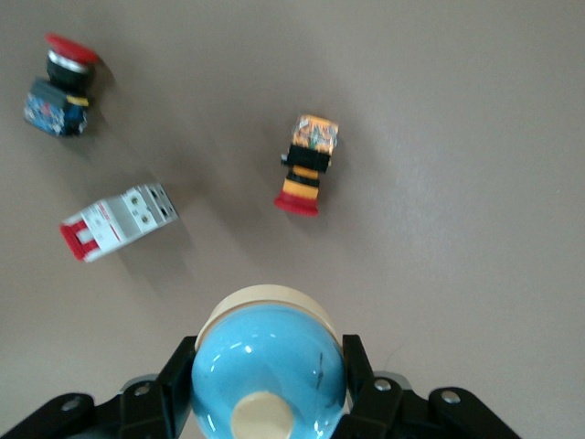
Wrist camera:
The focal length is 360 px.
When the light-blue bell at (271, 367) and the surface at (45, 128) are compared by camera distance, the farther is the surface at (45, 128).
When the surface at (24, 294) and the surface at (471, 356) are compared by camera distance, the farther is the surface at (24, 294).
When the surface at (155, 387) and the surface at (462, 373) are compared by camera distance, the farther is the surface at (462, 373).
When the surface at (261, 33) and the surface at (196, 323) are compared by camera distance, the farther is the surface at (196, 323).
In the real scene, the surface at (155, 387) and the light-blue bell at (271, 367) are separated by 0.04 metres, point to point.
